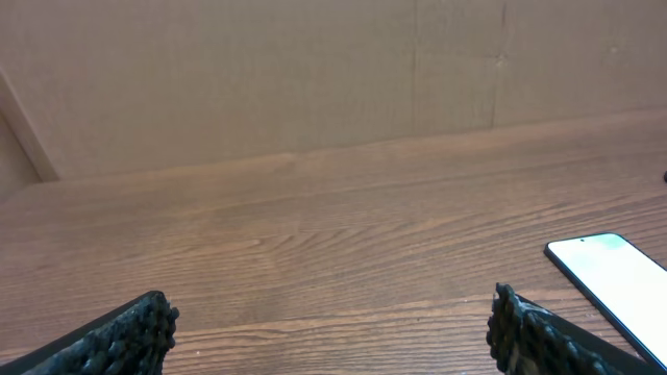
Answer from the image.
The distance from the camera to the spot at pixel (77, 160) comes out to 24.3 in.
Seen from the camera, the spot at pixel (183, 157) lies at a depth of 24.5 in.
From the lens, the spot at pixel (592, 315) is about 10.6 in away.
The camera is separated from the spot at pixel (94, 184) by 23.6 in.
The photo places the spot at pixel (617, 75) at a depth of 23.3 in.
